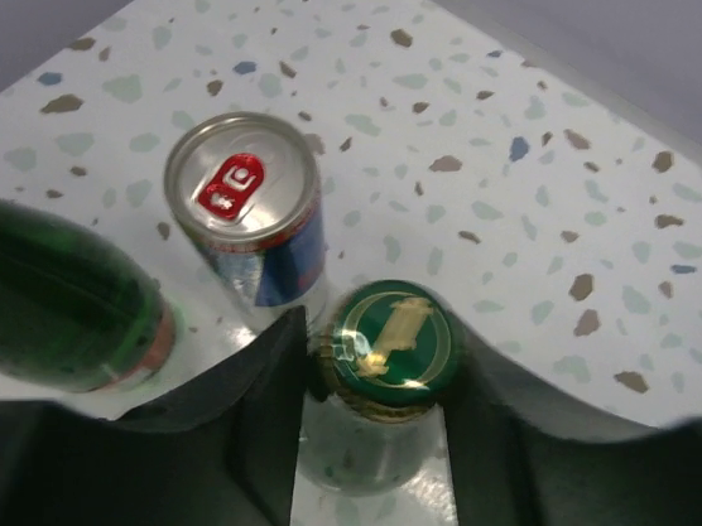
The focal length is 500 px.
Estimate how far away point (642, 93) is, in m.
0.362
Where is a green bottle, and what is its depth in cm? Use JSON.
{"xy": [61, 314], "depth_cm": 17.7}
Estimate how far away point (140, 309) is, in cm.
21.7
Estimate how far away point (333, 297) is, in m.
0.292
